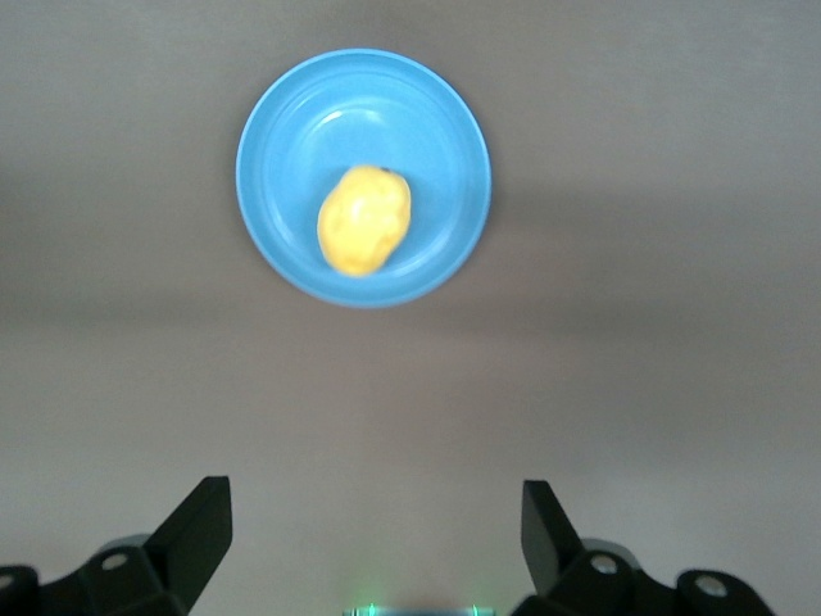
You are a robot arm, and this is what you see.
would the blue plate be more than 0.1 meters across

yes

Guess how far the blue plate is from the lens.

~0.384 meters

